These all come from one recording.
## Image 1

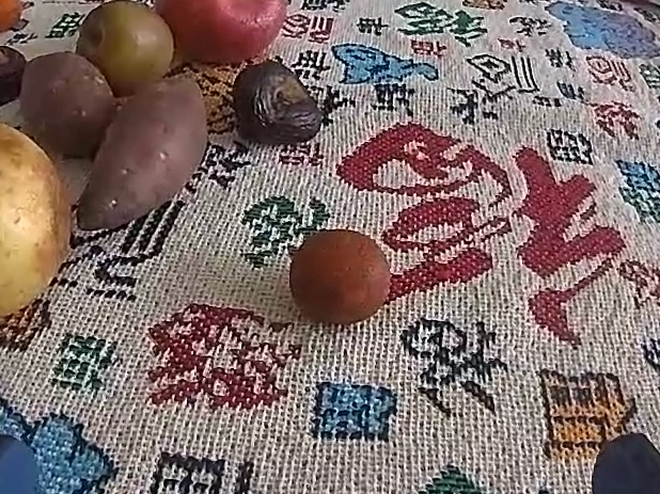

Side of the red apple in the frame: left.
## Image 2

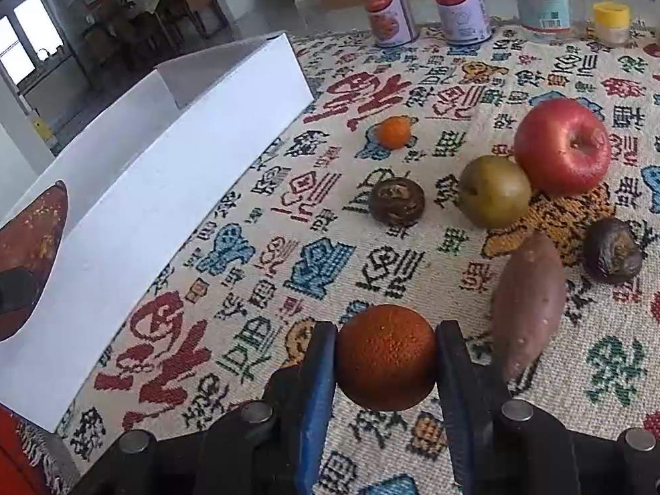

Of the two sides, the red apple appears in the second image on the right.
